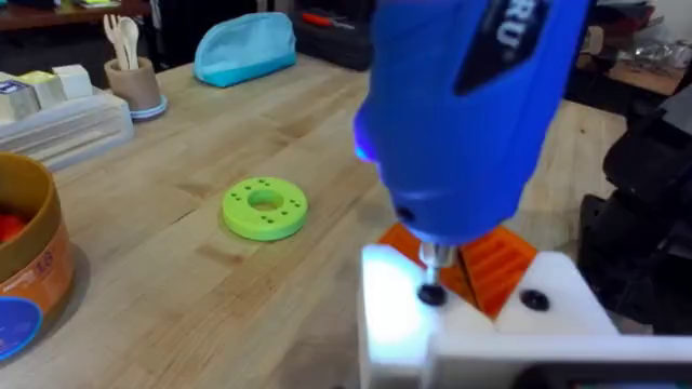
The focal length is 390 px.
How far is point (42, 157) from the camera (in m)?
0.44
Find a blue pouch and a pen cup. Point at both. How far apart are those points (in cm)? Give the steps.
Blue pouch: at (245, 48), depth: about 69.3 cm
Pen cup: at (133, 82), depth: about 52.3 cm
Offset across the image: about 15.5 cm
Depth offset = 69.3 - 52.3 = 17.0 cm
Total distance = sqrt(offset across the image^2 + depth offset^2) = sqrt(15.5^2 + 17.0^2) = 23.0 cm
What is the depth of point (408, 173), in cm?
9.7
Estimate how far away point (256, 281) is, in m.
0.35
